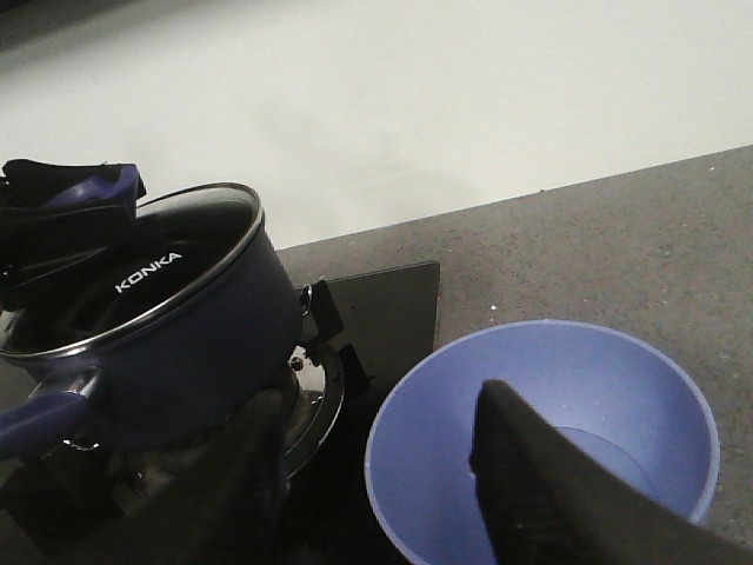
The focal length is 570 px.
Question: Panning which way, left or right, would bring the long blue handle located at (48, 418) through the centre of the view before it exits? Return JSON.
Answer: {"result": "left"}

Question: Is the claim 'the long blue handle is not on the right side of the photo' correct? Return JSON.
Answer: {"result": "yes"}

